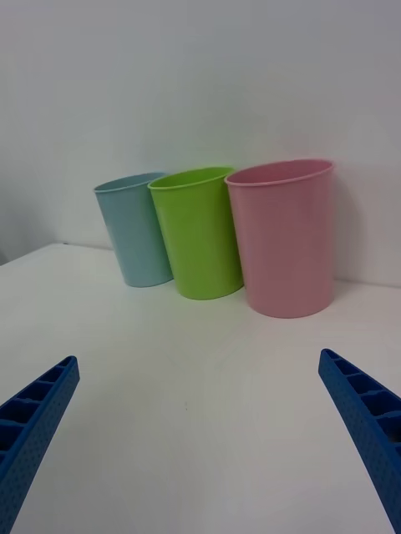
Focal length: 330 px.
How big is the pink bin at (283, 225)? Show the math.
Real size: about 24.9 cm
Edges: (279, 162), (279, 317)
Size in pixels = 317 - 162 = 155 px
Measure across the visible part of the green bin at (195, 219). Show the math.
Real size: about 24.8 cm
Edges: (189, 170), (219, 296)
Size in pixels = sqrt((219 - 189)^2 + (296 - 170)^2) = 130 px
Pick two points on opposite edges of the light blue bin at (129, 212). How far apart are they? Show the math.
Real size: about 24.3 cm
Edges: (129, 177), (137, 286)
Size in pixels = sqrt((137 - 129)^2 + (286 - 177)^2) = 109 px
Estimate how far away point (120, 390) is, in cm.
44.9
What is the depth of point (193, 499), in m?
0.308
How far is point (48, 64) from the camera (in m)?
0.729
